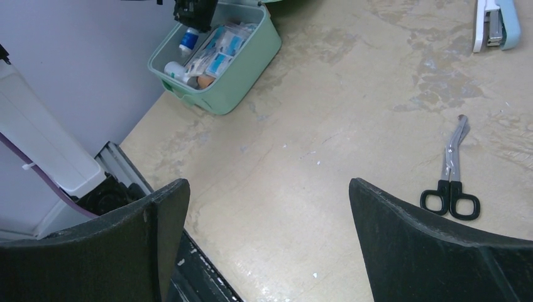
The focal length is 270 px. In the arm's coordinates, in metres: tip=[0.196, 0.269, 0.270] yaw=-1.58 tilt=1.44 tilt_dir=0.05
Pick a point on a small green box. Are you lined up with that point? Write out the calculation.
Small green box: pixel (220, 97)
Spot straight below the gripper: (354, 258)
Offset right in the image: about -0.199 m
Offset up in the image: about 0.304 m
Image right, in the arm's axes = (cos(yaw), sin(yaw)) = (cos(-1.58), sin(-1.58)) = (-0.009, -1.000)
Image up, in the arm's axes = (-sin(yaw), cos(yaw)) = (1.000, -0.009)
Move = offset right * image right + offset up * image up = -0.199 * (-0.009, -1.000) + 0.304 * (1.000, -0.009) = (0.306, 0.196) m
Goal = tip + move = (0.196, 0.269) + (0.306, 0.196) = (0.502, 0.465) m
Length of the move = sqrt(0.306^2 + 0.196^2) = 0.363 m
Lined up (within 0.02 m)? 0.363 >= 0.02, so no
